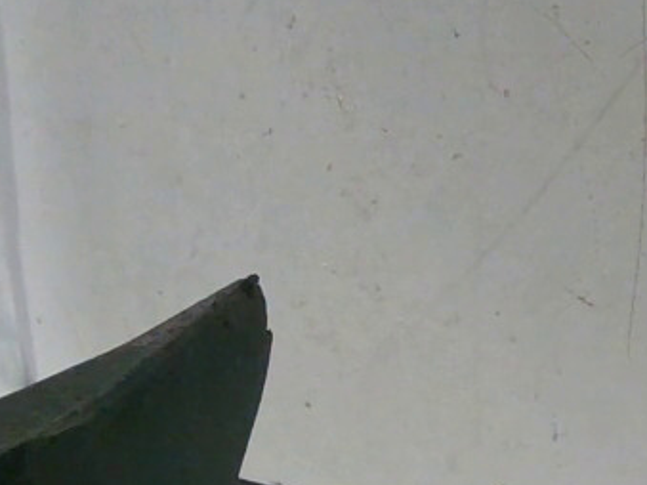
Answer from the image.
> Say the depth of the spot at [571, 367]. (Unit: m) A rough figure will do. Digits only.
0.32
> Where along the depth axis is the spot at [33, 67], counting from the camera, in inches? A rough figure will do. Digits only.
18
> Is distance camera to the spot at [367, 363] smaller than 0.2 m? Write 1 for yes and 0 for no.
0
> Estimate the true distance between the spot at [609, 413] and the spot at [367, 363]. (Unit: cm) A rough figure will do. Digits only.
11
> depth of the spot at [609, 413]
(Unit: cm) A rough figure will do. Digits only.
31
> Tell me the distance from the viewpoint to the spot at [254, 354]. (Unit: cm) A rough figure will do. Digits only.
15
